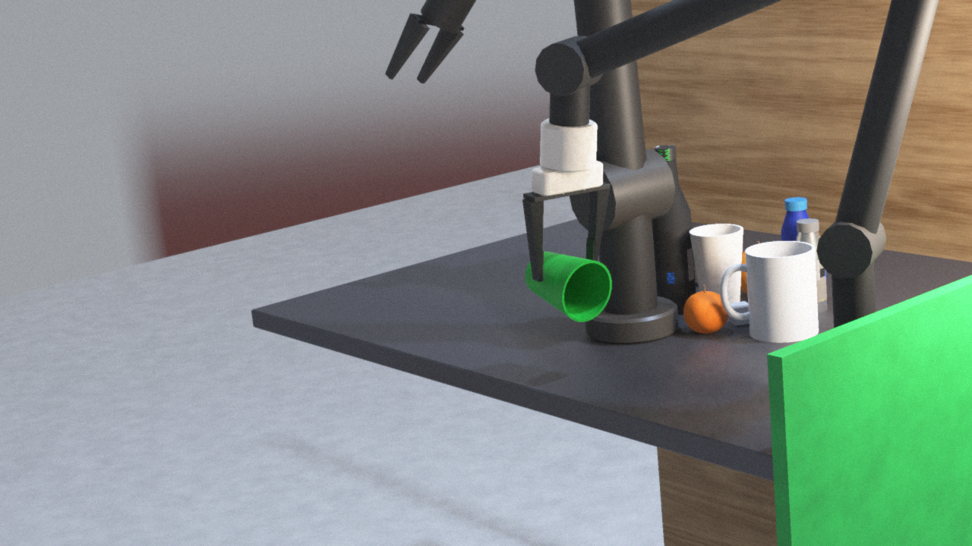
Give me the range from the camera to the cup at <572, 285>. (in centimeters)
roughly 204 centimeters

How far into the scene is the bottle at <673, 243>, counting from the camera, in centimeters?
roughly 224 centimeters

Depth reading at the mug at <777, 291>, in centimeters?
roughly 206 centimeters

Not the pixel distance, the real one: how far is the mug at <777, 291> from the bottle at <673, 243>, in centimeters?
roughly 23 centimeters

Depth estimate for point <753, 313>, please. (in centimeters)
roughly 209 centimeters

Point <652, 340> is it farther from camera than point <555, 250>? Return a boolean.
false

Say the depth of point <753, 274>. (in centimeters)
roughly 208 centimeters

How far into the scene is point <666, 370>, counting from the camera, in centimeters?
roughly 201 centimeters

